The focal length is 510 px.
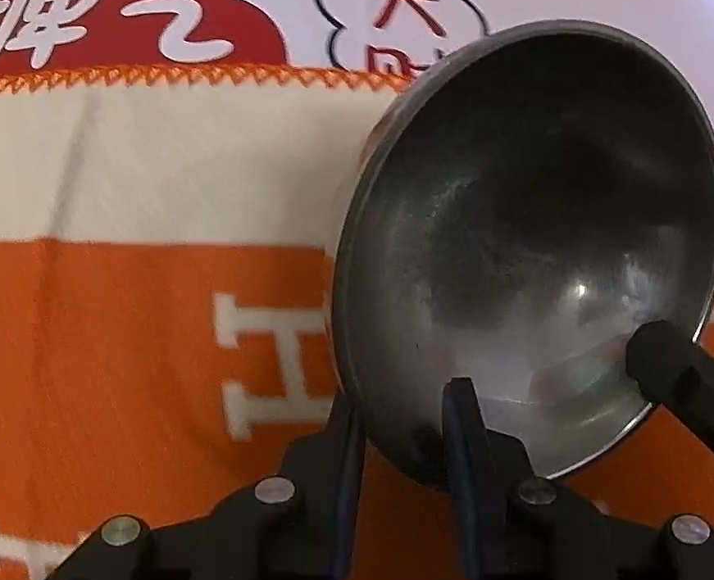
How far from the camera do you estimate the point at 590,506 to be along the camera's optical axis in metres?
0.071

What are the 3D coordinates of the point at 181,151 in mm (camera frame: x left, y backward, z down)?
(65, -174, -50)

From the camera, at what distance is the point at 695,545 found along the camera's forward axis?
0.057m

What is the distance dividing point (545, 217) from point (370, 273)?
5.3 cm

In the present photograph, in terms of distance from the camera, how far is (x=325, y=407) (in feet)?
0.508

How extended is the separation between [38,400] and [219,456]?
6.3 centimetres

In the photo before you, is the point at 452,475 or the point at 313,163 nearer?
the point at 452,475

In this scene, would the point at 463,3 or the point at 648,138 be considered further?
the point at 463,3

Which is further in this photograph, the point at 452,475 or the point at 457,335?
the point at 457,335

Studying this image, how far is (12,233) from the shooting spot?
0.497ft

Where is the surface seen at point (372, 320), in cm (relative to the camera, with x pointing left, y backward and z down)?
(-0.4, -11.6, 0.7)

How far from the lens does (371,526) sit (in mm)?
145

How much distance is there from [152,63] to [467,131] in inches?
5.69

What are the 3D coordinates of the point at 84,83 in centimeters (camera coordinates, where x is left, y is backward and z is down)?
(11.5, -17.6, -8.4)

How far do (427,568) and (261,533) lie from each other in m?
0.094

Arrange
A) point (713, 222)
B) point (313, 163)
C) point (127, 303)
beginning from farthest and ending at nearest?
point (313, 163), point (127, 303), point (713, 222)

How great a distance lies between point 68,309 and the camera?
5.83 inches

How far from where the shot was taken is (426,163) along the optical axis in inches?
4.50

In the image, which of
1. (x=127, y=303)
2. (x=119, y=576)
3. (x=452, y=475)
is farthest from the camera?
(x=127, y=303)

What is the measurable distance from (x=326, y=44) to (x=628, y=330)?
168 millimetres

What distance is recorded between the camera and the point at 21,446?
0.131m

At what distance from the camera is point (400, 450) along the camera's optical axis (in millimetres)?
111

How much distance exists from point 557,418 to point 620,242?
5.3 centimetres
